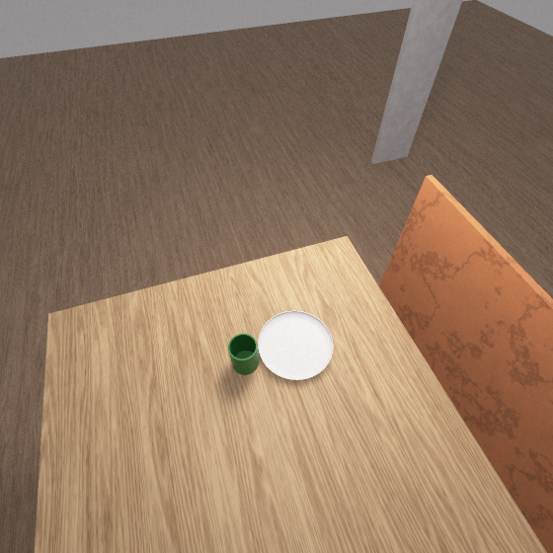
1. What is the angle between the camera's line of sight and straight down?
36°
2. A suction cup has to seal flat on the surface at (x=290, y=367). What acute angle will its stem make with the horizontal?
90°
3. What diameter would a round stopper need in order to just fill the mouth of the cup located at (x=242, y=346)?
6 cm
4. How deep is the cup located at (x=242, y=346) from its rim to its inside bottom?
8 cm
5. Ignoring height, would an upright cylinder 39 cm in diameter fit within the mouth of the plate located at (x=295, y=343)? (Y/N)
N
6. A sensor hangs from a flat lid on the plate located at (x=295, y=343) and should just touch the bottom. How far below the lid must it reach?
1 cm
